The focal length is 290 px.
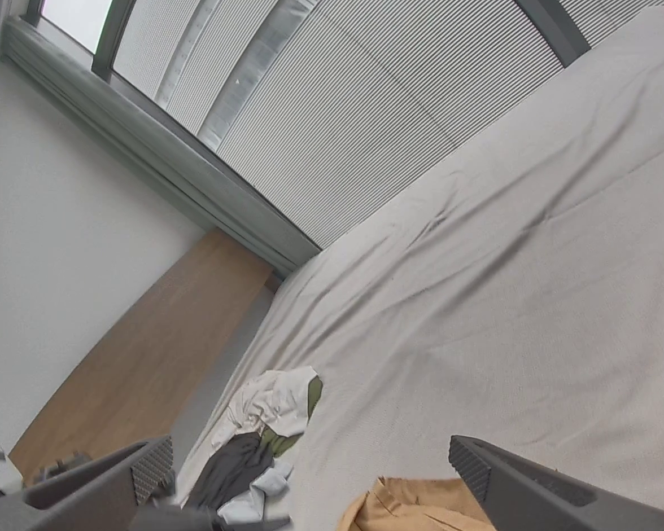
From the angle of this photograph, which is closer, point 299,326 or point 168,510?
point 168,510

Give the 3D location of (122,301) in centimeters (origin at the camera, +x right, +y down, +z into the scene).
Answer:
(-85.1, 13.3, 101.3)

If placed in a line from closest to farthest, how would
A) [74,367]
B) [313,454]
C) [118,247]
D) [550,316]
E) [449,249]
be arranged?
[550,316]
[313,454]
[449,249]
[74,367]
[118,247]

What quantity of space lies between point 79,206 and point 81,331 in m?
0.614

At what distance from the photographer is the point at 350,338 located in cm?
59.6

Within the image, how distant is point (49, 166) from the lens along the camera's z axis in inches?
40.45

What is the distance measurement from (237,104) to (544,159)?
120.0 cm

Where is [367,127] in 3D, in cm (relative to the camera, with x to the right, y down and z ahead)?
(14.7, -55.0, 112.2)

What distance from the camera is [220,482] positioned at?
46.5 centimetres

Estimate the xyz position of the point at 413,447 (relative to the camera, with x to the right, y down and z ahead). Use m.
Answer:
(0.099, 0.211, 0.299)

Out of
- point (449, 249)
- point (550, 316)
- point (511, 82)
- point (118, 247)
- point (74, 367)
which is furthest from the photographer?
point (118, 247)

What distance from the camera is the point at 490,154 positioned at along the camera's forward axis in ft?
2.290

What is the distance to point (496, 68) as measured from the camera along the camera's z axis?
0.873 metres

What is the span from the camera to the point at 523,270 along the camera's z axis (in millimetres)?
364

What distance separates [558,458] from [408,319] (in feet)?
1.071

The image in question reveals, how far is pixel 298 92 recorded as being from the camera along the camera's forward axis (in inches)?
43.58

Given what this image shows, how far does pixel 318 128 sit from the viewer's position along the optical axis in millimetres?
1177

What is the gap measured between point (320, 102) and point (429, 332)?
104.0 centimetres

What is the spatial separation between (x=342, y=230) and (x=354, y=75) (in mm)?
686

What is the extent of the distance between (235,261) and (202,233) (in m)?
0.256

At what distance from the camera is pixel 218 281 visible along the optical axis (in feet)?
4.205

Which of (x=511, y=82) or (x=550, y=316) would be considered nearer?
(x=550, y=316)

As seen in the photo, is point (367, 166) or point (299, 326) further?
point (367, 166)
